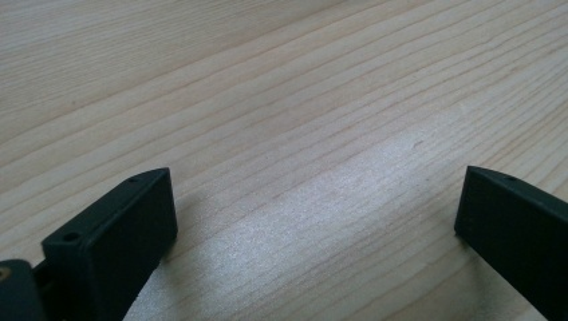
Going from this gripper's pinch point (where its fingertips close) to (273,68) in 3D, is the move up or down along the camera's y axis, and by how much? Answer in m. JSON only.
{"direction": "up", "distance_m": 0.060}

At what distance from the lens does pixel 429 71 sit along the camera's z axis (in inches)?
6.46

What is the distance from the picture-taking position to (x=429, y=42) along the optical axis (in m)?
0.17

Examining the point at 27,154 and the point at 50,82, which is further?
the point at 50,82

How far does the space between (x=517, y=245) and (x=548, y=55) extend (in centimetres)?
15.5

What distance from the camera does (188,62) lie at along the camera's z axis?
0.17 meters

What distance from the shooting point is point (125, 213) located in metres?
0.07

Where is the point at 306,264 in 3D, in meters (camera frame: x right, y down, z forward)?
(0.009, 0.042, 0.119)

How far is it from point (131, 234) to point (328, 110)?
0.11 metres

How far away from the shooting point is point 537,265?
0.07m

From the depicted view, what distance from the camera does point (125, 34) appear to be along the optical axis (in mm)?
180

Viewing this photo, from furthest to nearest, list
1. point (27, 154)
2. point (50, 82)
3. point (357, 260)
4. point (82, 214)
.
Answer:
point (50, 82)
point (27, 154)
point (357, 260)
point (82, 214)

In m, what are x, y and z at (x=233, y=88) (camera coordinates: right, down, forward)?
(-0.028, -0.039, 0.159)

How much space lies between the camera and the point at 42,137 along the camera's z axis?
14.6 centimetres

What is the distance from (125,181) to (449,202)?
13.0 cm

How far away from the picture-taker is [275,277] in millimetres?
117

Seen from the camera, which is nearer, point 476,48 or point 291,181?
point 291,181

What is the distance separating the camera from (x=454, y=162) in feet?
0.46

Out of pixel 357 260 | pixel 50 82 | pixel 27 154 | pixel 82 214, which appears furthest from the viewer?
pixel 50 82

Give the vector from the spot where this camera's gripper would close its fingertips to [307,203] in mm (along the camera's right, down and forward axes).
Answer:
(1, 12, 17)

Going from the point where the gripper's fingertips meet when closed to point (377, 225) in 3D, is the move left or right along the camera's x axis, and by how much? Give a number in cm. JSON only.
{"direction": "right", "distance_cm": 3.1}

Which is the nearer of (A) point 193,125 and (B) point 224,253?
(B) point 224,253

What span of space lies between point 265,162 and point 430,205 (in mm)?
78

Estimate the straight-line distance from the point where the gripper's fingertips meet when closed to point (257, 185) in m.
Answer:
0.03

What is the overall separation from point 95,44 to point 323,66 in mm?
139

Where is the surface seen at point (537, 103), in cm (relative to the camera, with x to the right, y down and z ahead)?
(13.6, -3.1, 15.4)

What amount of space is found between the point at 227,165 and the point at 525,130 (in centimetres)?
15.2
